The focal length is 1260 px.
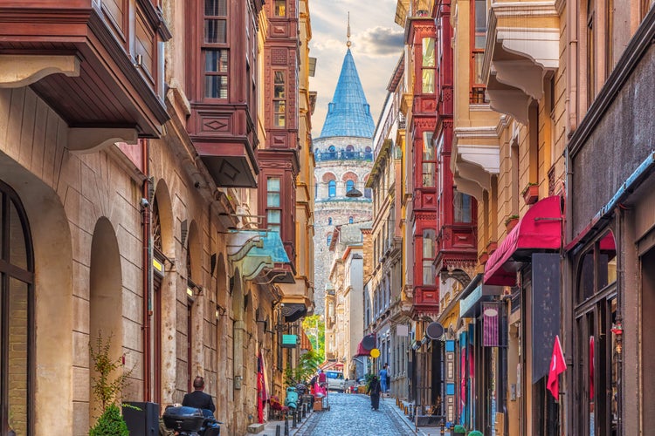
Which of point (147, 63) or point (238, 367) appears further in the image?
point (238, 367)

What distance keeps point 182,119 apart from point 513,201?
6205 mm

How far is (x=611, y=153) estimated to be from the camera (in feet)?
42.3

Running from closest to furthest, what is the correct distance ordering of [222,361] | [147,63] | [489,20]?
1. [147,63]
2. [489,20]
3. [222,361]

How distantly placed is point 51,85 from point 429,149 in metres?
31.5

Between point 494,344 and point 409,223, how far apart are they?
26682 millimetres

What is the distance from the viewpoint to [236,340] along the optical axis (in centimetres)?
3042

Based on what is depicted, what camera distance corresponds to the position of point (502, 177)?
2373cm

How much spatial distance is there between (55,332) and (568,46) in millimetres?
7336

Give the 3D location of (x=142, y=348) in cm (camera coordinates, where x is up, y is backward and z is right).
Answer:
(-171, -1652, -241)

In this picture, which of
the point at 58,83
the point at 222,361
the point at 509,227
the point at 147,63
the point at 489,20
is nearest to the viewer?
the point at 58,83

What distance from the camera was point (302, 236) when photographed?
50.6 m

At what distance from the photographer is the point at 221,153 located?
20.7 meters

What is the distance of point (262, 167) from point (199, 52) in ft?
58.8

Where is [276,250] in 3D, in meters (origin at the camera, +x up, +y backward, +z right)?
(-0.76, -29.48, -1.19)

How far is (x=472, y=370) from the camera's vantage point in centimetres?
3111

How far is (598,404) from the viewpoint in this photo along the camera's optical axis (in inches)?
547

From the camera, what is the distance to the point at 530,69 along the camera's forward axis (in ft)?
61.2

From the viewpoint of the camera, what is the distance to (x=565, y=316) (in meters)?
16.0

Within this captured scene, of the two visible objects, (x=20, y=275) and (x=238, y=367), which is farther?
(x=238, y=367)

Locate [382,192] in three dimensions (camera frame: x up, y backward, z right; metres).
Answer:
(1.50, -73.62, 3.23)

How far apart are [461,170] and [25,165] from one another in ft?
52.4

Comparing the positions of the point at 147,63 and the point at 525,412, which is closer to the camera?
the point at 147,63
